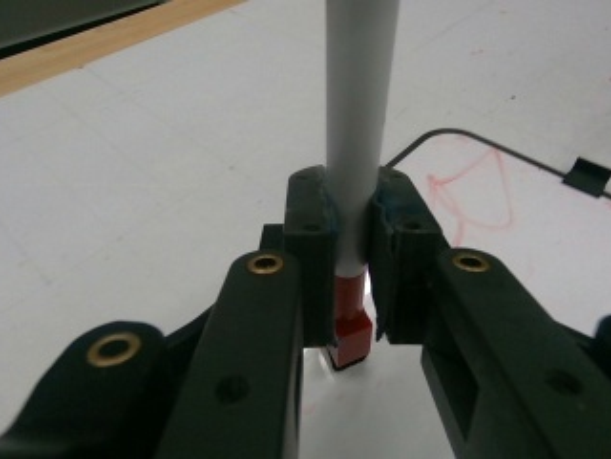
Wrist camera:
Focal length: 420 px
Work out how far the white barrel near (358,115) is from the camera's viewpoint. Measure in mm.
87

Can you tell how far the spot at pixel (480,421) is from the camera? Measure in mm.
61

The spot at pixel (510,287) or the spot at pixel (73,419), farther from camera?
spot at pixel (510,287)

